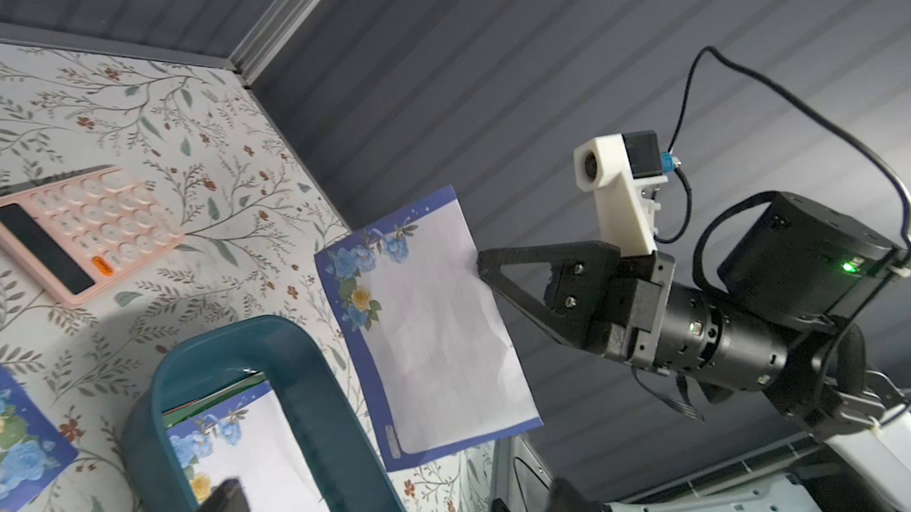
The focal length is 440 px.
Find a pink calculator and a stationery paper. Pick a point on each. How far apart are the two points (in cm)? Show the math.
Pink calculator: pixel (85, 228), depth ≈ 33.8 cm
Stationery paper: pixel (447, 395), depth ≈ 29.1 cm
Offset across the image ≈ 29.5 cm
Depth offset = 33.8 − 29.1 = 4.7 cm
Distance = √(offset across the image² + depth offset²) = √(29.5² + 4.7²) = 29.9 cm
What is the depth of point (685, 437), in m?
0.720
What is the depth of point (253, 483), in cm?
34.3
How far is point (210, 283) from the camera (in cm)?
42.5
